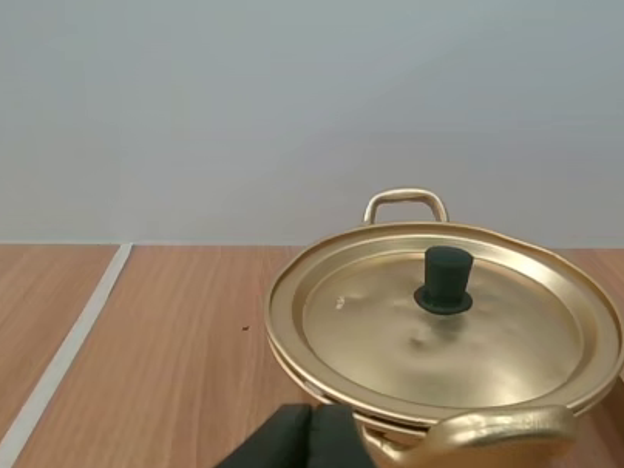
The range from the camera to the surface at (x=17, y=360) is 0.367 m.
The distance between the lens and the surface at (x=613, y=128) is 0.444 m.
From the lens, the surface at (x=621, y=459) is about 0.281 m away.
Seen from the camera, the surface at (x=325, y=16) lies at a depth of 0.418 m.
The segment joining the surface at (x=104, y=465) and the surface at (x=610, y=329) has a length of 0.249 m.
